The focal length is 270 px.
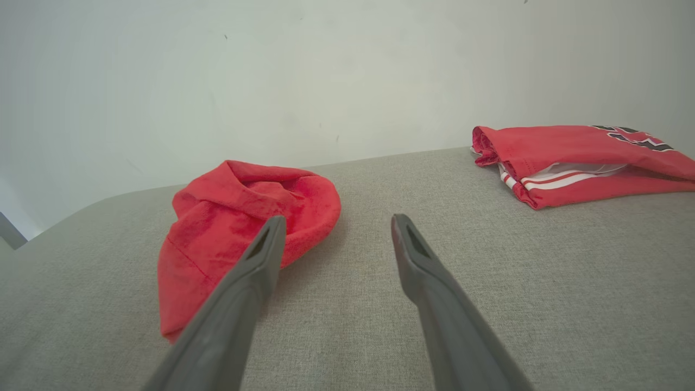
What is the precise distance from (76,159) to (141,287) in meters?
0.777

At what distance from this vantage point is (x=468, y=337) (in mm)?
60

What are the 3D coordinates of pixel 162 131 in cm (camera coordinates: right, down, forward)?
(-47.1, -21.4, 65.3)

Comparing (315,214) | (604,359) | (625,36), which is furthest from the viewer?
(625,36)

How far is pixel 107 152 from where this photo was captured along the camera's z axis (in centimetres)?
70.2

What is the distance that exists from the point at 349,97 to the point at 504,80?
0.312 meters

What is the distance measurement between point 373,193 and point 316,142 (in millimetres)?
343

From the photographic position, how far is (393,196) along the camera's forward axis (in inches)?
12.52

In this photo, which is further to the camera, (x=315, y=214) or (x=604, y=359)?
(x=315, y=214)

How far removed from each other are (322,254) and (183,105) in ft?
1.950

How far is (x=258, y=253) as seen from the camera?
9.0cm

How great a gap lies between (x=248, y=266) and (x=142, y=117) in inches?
30.73

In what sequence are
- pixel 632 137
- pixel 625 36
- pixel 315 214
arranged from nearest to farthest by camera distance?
pixel 315 214 → pixel 632 137 → pixel 625 36

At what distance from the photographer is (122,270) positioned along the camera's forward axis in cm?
28.8

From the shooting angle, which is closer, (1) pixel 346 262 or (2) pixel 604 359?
(2) pixel 604 359

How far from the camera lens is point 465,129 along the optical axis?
0.572 m

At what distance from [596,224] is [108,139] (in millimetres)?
1000

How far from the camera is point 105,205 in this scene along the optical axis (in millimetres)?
498

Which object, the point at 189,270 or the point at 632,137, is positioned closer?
the point at 189,270

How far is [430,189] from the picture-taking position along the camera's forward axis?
0.318 m

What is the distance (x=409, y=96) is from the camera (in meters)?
0.552

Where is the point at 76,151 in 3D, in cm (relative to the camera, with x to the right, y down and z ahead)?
(-77.4, -18.3, 71.1)

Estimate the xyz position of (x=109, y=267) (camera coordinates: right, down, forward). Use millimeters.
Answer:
(-281, 61, 299)
